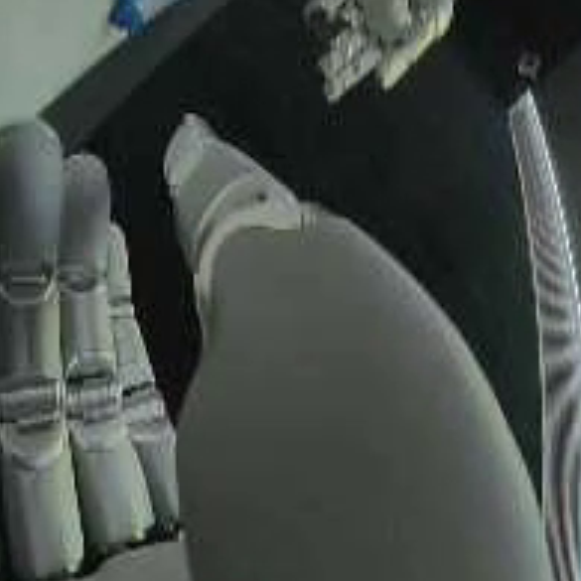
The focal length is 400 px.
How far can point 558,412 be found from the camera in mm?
1737

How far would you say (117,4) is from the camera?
9.48 inches

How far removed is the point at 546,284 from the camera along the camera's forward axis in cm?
210.3

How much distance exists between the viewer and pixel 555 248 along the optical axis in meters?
2.134

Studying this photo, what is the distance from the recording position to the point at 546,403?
5.930ft

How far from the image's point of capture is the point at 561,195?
220.6 cm

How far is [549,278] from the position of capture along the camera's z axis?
6.872 feet
